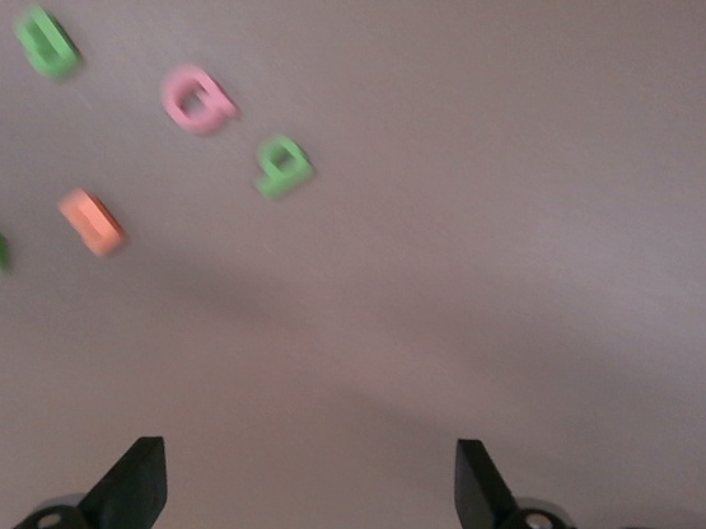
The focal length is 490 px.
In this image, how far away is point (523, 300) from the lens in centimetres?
29.5

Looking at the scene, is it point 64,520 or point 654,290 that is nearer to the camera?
point 64,520

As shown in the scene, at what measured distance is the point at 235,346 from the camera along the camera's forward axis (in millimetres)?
303

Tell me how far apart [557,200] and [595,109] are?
0.053m

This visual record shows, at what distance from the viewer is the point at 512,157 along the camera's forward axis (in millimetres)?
284

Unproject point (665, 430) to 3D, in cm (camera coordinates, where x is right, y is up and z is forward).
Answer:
(19.3, -10.2, 30.3)

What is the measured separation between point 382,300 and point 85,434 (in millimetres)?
214

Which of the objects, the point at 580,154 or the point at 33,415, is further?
the point at 33,415

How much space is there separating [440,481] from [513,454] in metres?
0.049

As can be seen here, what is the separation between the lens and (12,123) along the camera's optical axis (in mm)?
290

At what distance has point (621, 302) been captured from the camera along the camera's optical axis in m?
0.293

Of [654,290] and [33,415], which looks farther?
[33,415]

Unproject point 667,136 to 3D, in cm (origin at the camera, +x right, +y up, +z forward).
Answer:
(17.6, 7.1, 28.0)

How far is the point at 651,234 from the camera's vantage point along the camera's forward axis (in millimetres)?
288

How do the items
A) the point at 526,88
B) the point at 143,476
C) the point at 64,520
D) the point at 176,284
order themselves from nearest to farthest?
the point at 64,520
the point at 143,476
the point at 526,88
the point at 176,284

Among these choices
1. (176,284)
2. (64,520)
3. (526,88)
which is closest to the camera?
(64,520)

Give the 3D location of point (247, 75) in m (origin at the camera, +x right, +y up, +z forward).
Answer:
(-0.060, 0.108, 0.283)

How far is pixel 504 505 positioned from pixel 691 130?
26.1 centimetres

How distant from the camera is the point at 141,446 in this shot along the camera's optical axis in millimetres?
137

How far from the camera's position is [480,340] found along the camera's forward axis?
299 millimetres

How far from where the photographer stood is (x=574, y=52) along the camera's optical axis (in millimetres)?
276

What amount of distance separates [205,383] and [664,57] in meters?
0.326

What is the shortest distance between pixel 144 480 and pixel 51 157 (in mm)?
237
